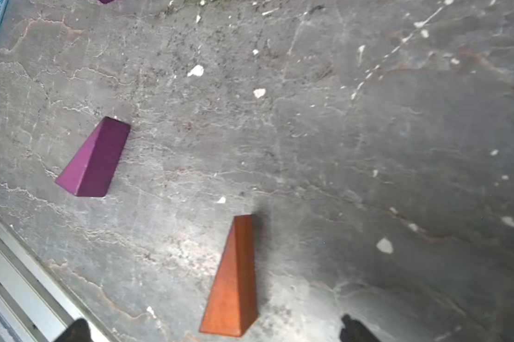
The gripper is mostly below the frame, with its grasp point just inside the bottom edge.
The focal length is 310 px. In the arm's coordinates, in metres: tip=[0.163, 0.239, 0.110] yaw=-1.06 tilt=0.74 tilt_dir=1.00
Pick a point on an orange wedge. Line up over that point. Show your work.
Orange wedge: pixel (233, 277)
Spot straight below the gripper: (289, 275)
Offset right in the image ≈ -0.024 m
Offset up in the image ≈ 0.002 m
Image right, in the arm's axes = (cos(yaw), sin(yaw)) = (cos(-1.06), sin(-1.06)) = (0.489, -0.872)
Image up, in the arm's axes = (-sin(yaw), cos(yaw)) = (0.872, 0.489)
Move = offset right · image right + offset up · image up = -0.024 · (0.489, -0.872) + 0.002 · (0.872, 0.489) = (-0.010, 0.022) m
Target = tip + move = (0.163, 0.239) + (-0.010, 0.022) = (0.153, 0.261) m
Length of the move = √((-0.010)² + 0.022²) = 0.024 m
Lined up to begin with (within 0.02 m)? 0.024 ≥ 0.02, so no
